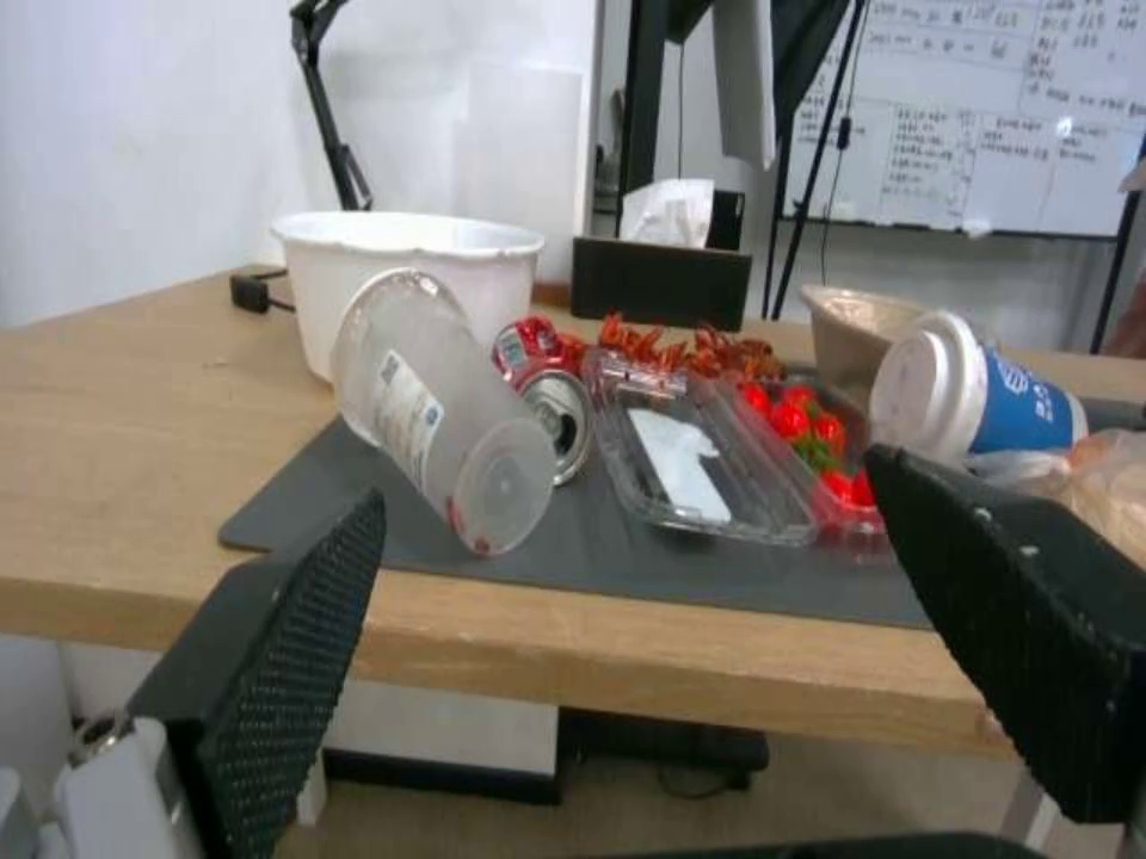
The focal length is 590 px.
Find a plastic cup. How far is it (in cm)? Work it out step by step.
Position in the image: (419, 389)
Opposite edges: (384, 452), (498, 374)
Span in the image = √((498 - 384)² + (452 - 374)²) = 138 px
True span ≈ 6.9 cm
Distance from the camera = focal length × true span / span in the image = 590 × 6.9 / 138 = 29.5 cm
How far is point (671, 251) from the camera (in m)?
0.708
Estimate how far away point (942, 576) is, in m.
0.095
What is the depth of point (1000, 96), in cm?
235.4
